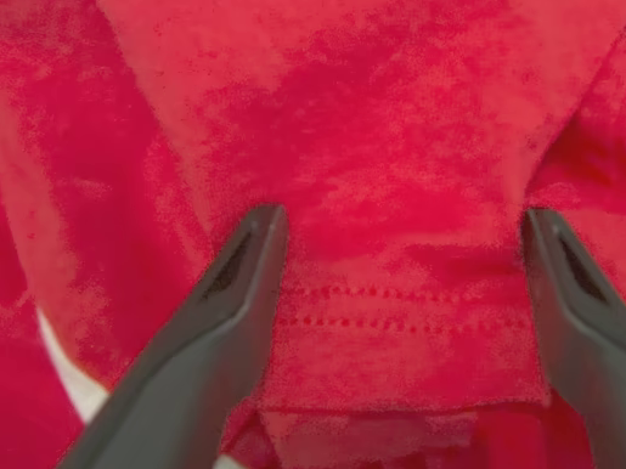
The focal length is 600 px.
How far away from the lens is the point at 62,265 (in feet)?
0.371

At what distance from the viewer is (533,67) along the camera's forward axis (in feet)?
0.324

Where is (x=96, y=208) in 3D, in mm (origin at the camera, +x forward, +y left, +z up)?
(113, 39, 5)

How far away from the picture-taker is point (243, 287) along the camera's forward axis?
8.8cm

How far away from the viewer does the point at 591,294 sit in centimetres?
8.2

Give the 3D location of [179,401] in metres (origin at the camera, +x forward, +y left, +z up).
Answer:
(0.074, 0.015, -0.020)

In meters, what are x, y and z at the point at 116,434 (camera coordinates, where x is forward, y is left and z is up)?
(0.069, 0.021, -0.022)

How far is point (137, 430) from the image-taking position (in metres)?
0.070

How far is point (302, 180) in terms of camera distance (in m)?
0.106

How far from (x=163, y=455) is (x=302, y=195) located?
50 millimetres

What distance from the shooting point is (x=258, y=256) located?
93 millimetres

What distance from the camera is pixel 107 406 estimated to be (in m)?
0.073

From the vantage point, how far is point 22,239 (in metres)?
0.113
